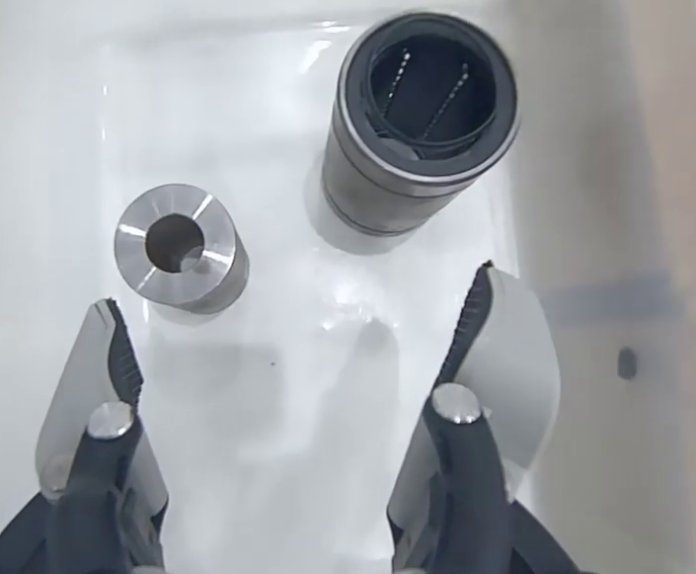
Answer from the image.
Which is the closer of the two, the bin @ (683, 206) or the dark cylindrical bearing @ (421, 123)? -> bin
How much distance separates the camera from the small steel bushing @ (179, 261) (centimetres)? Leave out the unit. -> 15.1
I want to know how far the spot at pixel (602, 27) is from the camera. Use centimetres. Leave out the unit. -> 14.7
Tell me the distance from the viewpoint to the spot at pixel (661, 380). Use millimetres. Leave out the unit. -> 134
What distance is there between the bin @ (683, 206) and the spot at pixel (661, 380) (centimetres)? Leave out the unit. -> 4.7
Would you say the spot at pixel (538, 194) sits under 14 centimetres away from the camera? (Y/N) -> N
